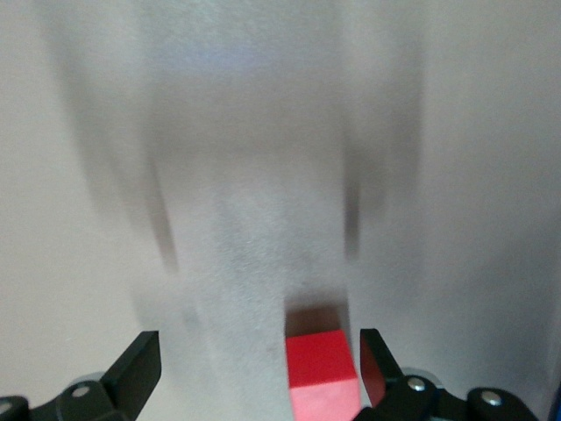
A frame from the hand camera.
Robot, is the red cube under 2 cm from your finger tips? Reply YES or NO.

NO

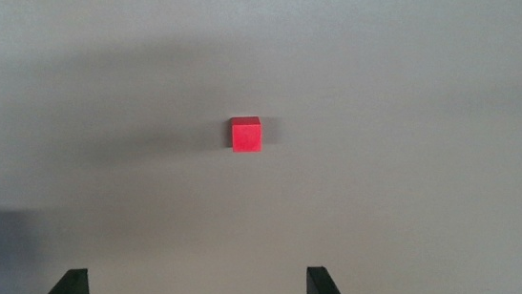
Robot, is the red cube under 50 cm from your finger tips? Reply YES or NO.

YES

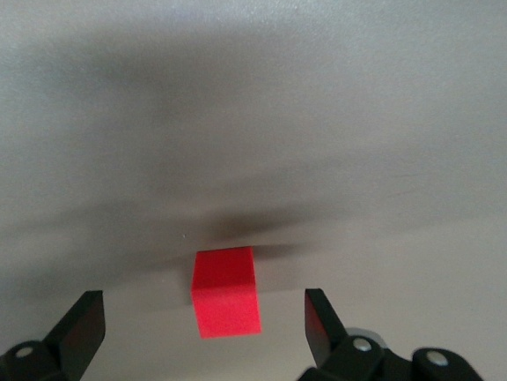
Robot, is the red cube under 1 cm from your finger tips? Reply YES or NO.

NO

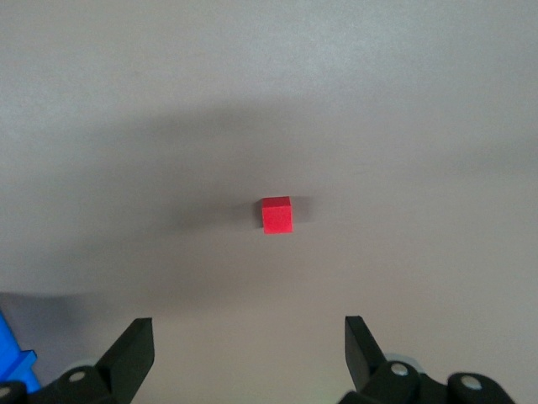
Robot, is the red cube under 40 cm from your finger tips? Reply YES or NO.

YES

